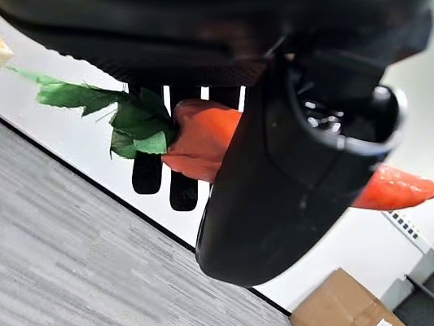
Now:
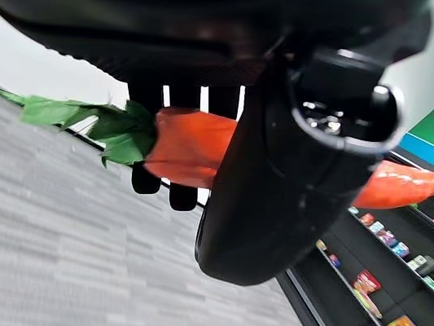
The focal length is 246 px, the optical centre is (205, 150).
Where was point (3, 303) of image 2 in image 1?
out of view
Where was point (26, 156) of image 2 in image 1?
[88, 237]
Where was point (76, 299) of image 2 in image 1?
out of view
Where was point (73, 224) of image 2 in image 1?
[122, 312]
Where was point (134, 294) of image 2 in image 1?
out of view
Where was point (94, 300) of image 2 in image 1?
out of view
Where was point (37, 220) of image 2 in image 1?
[90, 305]
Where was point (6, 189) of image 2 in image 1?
[67, 270]
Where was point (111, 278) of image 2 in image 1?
out of view
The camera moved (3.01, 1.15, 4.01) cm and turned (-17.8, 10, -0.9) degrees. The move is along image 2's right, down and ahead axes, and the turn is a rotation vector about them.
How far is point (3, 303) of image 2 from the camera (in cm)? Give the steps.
In image 1: out of view, so can't triangulate
Depth ≈ 72.3 cm
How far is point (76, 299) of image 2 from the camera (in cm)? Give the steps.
In image 1: out of view, so can't triangulate
Depth ≈ 88.7 cm
